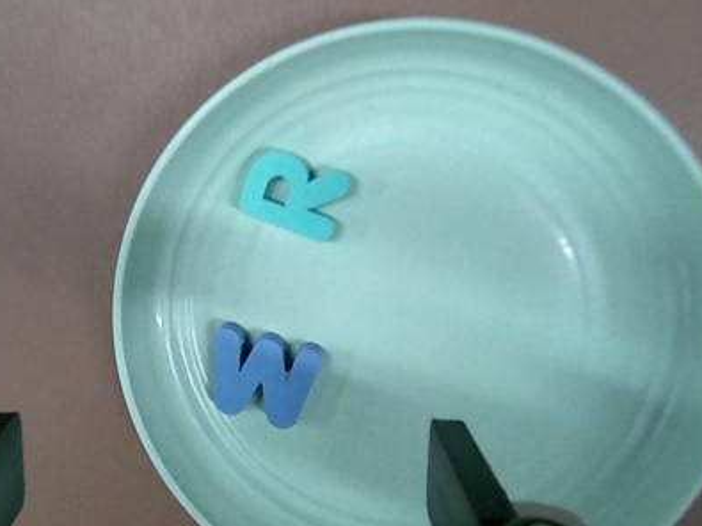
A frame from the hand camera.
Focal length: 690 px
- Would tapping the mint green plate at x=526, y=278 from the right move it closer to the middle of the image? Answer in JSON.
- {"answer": "yes"}
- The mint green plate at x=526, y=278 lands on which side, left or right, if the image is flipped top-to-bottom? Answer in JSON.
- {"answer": "right"}
